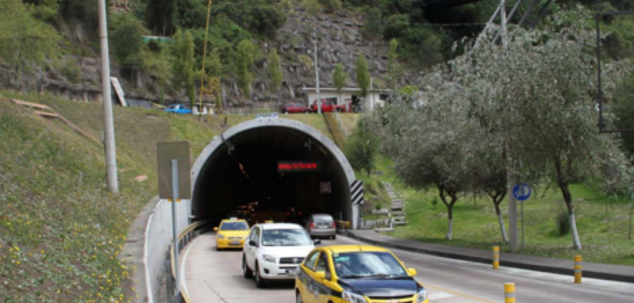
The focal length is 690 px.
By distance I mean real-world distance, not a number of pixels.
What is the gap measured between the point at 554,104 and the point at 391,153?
2203 cm

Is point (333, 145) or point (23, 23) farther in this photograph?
point (333, 145)

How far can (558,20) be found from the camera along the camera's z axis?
75.2ft

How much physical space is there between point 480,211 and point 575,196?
252 inches

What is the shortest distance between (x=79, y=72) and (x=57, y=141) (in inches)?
1381

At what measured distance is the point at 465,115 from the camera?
1040 inches

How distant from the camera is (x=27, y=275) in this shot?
34.1 ft

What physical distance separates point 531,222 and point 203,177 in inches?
909

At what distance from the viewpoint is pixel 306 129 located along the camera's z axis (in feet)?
136

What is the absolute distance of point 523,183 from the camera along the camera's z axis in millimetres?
24614

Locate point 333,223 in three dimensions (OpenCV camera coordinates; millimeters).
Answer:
(917, 4060, 38834)

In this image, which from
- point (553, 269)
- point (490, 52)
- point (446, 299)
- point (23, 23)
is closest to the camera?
point (446, 299)

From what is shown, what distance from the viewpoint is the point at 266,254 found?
18.4m

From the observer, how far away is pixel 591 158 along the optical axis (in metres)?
23.1

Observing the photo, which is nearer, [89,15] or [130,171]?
[130,171]

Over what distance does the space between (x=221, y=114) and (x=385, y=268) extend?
55.5 m

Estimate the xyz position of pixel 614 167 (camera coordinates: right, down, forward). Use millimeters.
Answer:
(10247, 535, 23584)

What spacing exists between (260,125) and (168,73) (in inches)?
1368

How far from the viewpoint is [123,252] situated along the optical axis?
17.0 meters

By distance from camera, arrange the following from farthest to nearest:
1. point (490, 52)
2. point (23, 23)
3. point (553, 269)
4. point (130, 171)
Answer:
point (130, 171) > point (23, 23) > point (490, 52) > point (553, 269)

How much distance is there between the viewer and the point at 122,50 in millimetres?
72073

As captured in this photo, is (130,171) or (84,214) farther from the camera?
(130,171)

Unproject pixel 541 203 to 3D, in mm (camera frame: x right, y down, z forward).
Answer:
(13564, 3145, 41466)
